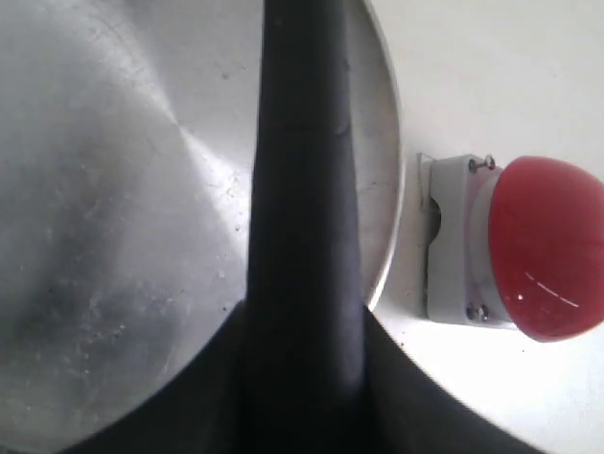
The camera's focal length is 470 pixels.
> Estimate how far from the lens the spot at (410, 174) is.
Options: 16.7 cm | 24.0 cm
24.0 cm
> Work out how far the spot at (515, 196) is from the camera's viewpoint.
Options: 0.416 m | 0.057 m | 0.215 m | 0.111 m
0.215 m
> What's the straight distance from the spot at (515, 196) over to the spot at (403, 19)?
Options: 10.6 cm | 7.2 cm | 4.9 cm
10.6 cm
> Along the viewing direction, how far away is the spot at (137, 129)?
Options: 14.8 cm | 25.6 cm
14.8 cm
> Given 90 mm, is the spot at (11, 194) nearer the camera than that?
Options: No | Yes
No
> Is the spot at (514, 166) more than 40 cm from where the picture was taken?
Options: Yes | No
No
